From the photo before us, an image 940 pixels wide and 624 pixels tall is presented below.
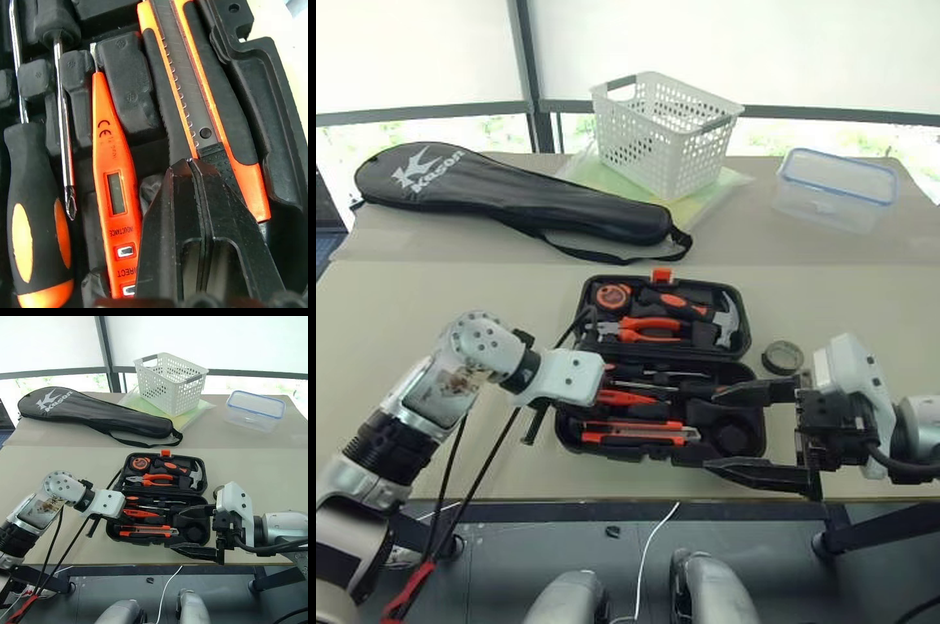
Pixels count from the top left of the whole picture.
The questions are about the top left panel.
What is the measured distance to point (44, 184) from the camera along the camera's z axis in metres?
0.114

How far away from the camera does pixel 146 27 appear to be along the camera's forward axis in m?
0.123

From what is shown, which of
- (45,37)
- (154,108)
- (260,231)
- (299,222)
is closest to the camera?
(260,231)

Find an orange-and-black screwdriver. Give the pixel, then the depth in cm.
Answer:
[36, 238], 10.3 cm

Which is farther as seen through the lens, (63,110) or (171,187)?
(63,110)

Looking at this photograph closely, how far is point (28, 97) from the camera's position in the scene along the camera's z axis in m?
0.126

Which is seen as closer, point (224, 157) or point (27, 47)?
point (224, 157)

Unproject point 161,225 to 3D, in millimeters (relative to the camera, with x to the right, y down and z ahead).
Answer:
(2, 18, 63)

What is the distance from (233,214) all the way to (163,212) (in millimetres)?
18

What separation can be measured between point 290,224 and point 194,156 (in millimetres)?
45

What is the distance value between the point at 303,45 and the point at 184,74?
68mm

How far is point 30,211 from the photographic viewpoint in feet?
0.349

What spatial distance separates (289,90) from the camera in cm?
9.5

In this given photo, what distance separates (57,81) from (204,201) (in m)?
0.096

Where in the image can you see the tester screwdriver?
(112,193)

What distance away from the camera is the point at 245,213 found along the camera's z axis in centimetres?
6.6

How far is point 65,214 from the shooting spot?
0.115 meters

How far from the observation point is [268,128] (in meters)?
0.097

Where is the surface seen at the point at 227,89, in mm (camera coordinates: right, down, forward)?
(32, -28, 108)
